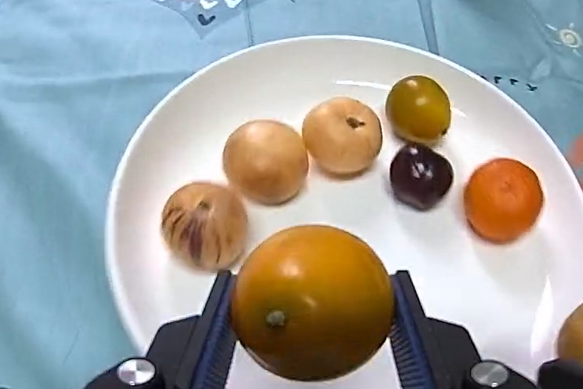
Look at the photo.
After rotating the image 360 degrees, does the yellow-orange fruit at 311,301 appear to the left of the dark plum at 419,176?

yes

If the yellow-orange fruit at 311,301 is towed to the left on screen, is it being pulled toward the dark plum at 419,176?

no

